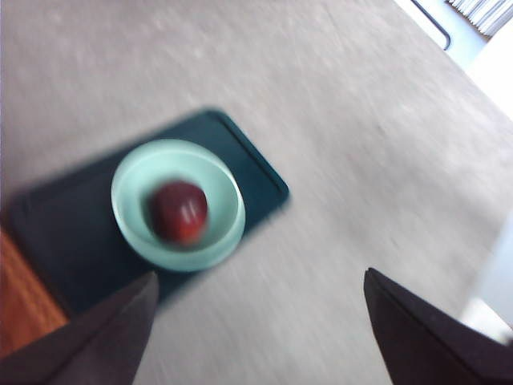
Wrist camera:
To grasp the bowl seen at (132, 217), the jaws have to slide left.
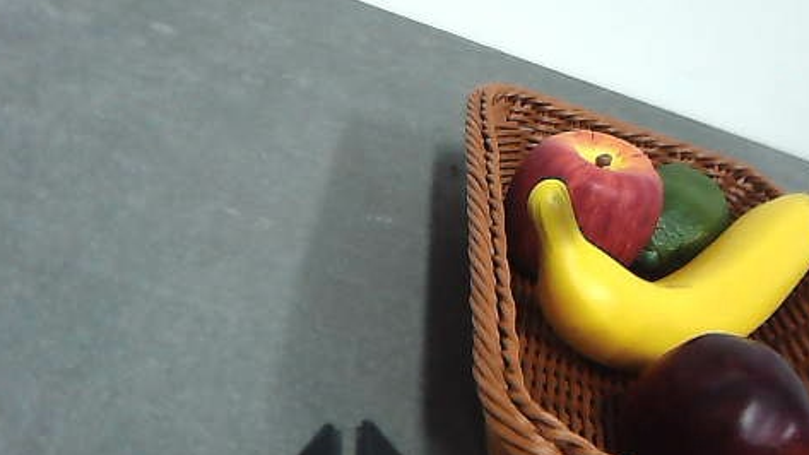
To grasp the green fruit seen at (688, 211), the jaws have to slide right.
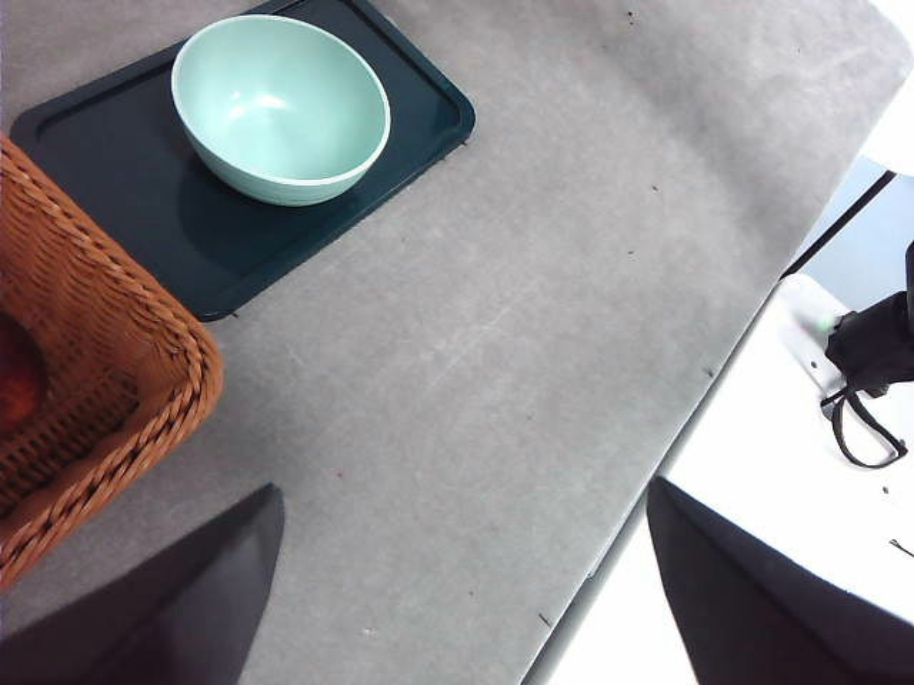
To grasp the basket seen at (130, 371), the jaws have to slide left.
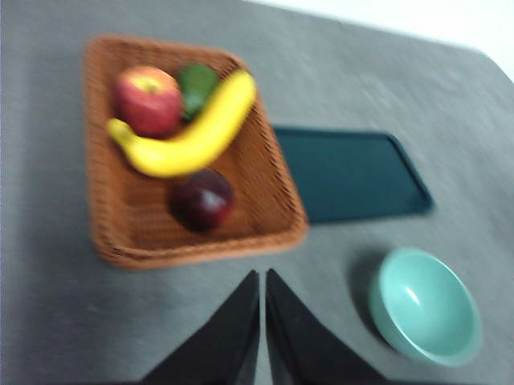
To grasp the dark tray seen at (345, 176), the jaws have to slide right.
